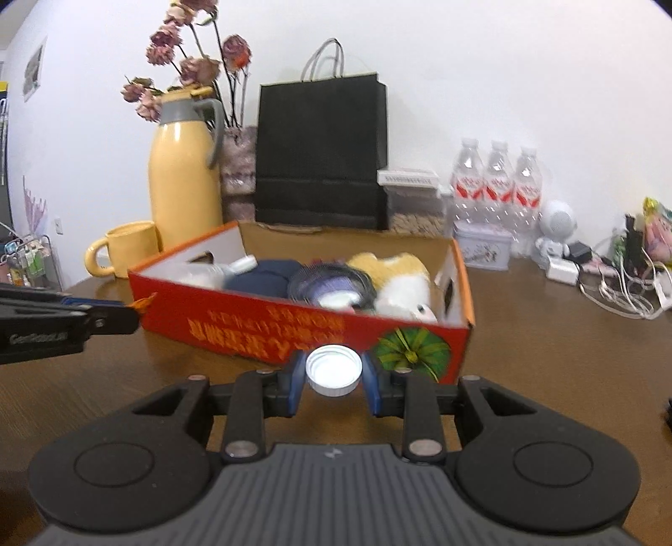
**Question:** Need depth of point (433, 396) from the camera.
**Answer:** Approx. 7.9 cm

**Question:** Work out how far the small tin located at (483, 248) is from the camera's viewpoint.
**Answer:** Approx. 48.7 cm

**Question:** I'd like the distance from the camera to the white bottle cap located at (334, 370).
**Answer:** Approx. 13.0 cm

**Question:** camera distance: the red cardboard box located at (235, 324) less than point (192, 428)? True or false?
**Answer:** False

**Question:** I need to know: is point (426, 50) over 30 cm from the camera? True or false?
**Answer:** True

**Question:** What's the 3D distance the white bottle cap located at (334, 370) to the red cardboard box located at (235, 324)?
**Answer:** Approx. 14.4 cm

